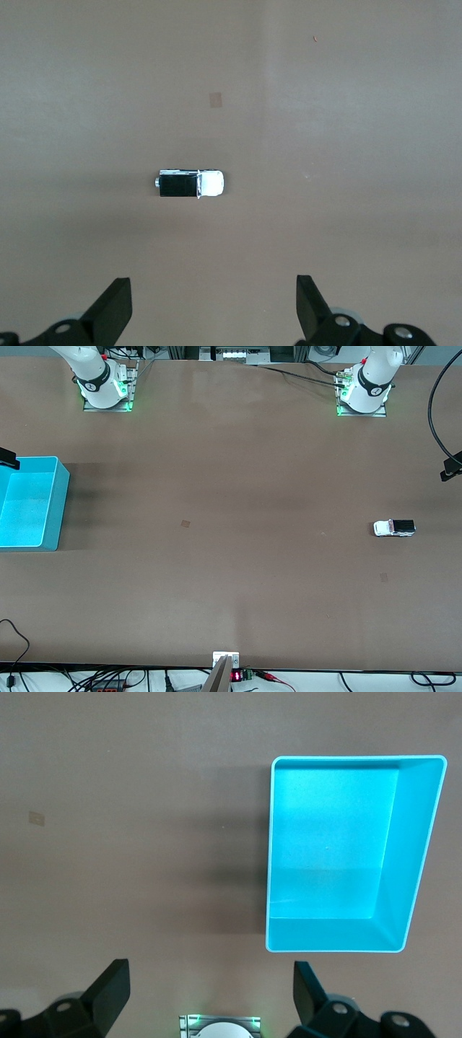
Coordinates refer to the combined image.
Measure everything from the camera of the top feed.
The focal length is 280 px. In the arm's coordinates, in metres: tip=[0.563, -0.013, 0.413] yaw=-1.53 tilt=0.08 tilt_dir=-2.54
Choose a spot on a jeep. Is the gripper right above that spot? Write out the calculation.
Jeep: pixel (190, 184)
Spot straight below the gripper: (219, 176)
Gap right in the picture ~ -0.054 m
Gap up in the picture ~ -0.011 m
Picture right, in the arm's axes = (cos(yaw), sin(yaw)) = (cos(-1.53), sin(-1.53)) = (0.041, -0.999)
Picture up, in the arm's axes = (-sin(yaw), cos(yaw)) = (0.999, 0.041)
Move = gap right * picture right + gap up * picture up = -0.054 * (0.041, -0.999) + (-0.011) * (0.999, 0.041) = (-0.013, 0.053) m
Target = tip + move = (0.563, -0.013) + (-0.013, 0.053) = (0.550, 0.040) m
Distance to move = sqrt((-0.013)**2 + 0.053**2) = 0.055 m
Lined up (within 0.02 m)? 0.055 >= 0.02, so no
